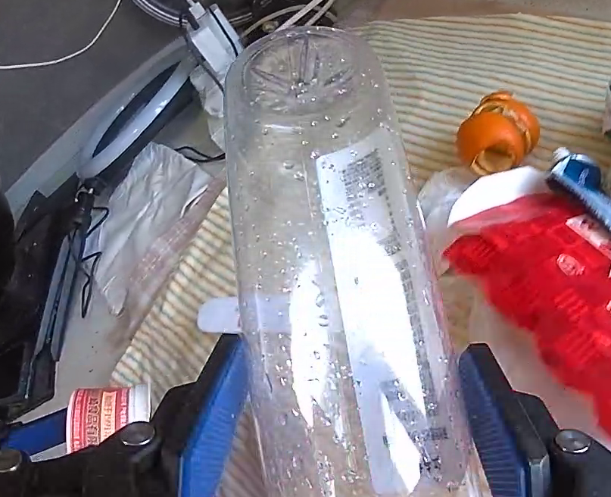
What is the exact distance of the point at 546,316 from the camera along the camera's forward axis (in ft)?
0.550

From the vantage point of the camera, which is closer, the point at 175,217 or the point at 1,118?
the point at 175,217

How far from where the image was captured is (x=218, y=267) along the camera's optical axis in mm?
380

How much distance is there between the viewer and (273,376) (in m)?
0.094

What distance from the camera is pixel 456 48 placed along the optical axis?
1.160ft

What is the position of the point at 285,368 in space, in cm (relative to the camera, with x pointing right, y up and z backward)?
(-0.4, -2.4, -9.3)

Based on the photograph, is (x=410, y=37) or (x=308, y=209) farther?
(x=410, y=37)

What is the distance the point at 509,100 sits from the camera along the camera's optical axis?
26.0 cm

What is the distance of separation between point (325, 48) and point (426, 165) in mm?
217

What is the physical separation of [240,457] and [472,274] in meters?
0.201

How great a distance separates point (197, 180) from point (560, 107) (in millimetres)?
345

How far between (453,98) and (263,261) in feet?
0.932

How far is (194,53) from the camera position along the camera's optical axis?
1.485ft

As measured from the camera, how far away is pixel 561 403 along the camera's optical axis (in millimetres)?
165

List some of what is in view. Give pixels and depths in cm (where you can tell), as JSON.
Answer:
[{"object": "red wrapper", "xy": [581, 336], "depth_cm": 15.5}, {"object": "clear plastic bottle", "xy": [339, 275]}, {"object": "orange peel", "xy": [498, 139], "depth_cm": 25.7}]

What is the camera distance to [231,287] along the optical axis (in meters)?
0.362

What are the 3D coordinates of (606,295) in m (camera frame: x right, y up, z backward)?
(0.123, -0.021, -0.162)
